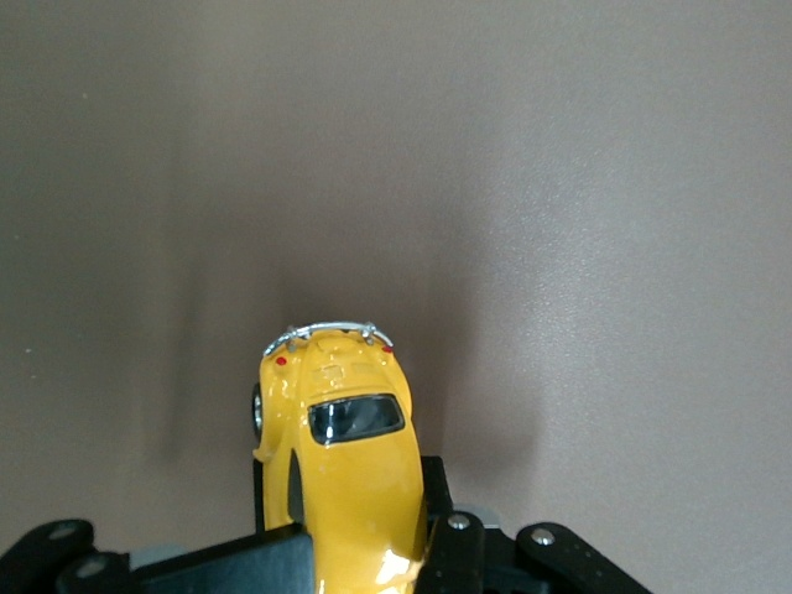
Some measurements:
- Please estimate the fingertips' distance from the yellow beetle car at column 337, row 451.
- Roughly 48 mm.
